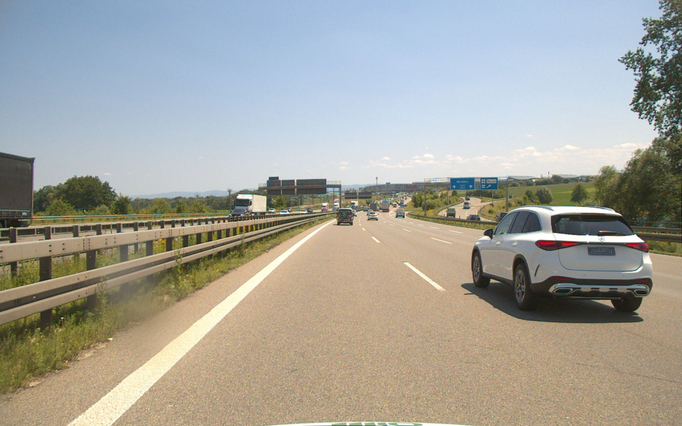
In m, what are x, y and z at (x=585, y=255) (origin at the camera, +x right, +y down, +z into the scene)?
(3.07, 0.56, 7.36)

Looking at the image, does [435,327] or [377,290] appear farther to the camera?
[377,290]

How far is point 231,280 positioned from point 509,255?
20.0ft

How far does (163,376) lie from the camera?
5311 mm

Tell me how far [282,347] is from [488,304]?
4575mm

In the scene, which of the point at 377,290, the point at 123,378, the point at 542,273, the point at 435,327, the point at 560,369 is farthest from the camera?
the point at 377,290

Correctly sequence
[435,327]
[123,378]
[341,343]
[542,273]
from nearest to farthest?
[123,378] → [341,343] → [435,327] → [542,273]

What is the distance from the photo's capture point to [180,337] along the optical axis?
274 inches

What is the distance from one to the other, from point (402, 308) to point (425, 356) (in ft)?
10.2

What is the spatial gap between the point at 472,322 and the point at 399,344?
6.19 feet

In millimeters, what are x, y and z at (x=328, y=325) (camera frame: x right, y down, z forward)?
(-250, 1526, 7902)

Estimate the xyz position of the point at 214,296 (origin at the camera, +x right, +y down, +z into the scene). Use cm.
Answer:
(-237, 149, 1029)

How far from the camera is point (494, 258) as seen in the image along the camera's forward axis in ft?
35.5

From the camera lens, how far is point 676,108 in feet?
210

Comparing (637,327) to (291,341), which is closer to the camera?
(291,341)

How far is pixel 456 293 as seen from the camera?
11.0 meters

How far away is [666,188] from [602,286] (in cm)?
7048

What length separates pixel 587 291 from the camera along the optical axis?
7240mm

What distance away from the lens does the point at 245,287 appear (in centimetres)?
1163

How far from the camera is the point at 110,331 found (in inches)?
269

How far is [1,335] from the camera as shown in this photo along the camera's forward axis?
624 centimetres

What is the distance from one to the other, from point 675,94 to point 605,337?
75422 millimetres

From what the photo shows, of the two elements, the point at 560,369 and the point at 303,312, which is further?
the point at 303,312
